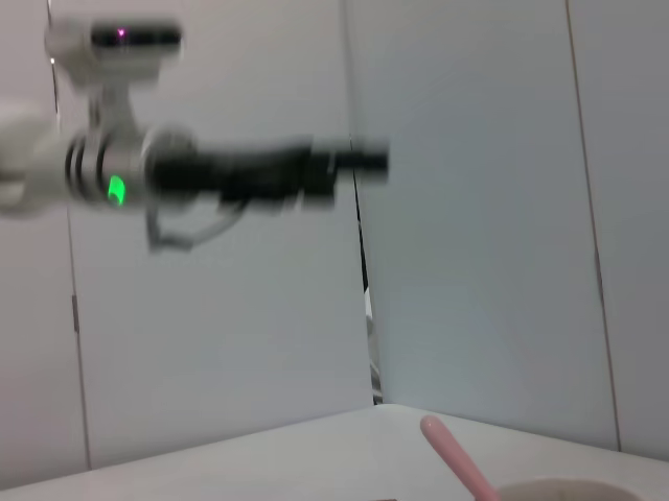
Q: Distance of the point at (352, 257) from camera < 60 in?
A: yes
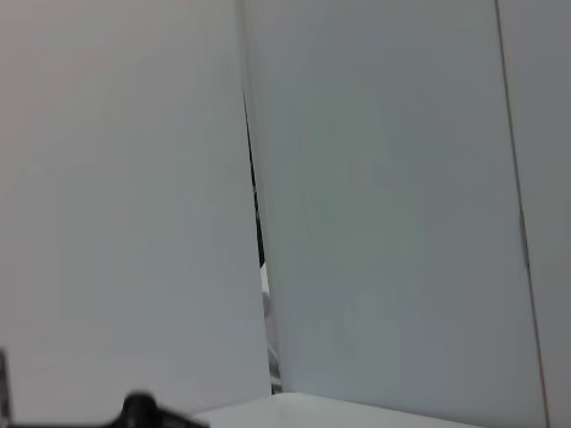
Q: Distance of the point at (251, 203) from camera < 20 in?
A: no
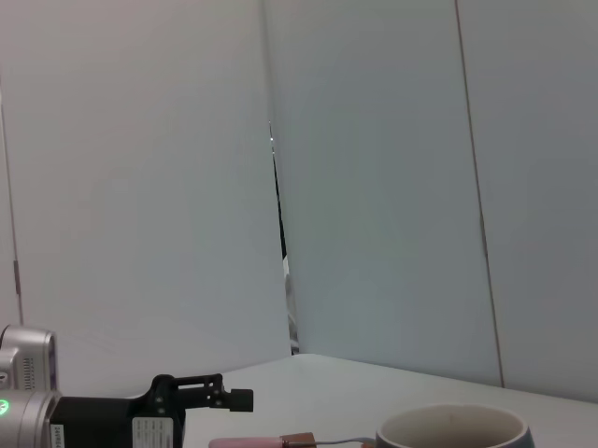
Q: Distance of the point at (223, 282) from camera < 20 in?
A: no
